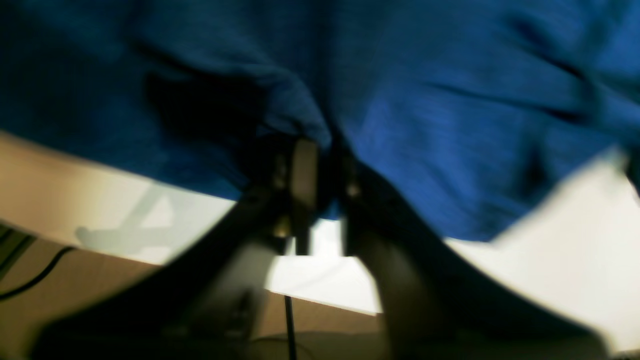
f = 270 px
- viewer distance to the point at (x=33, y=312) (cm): 97.6
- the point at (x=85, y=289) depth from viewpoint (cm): 97.8
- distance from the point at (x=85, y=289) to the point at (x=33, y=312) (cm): 21.5
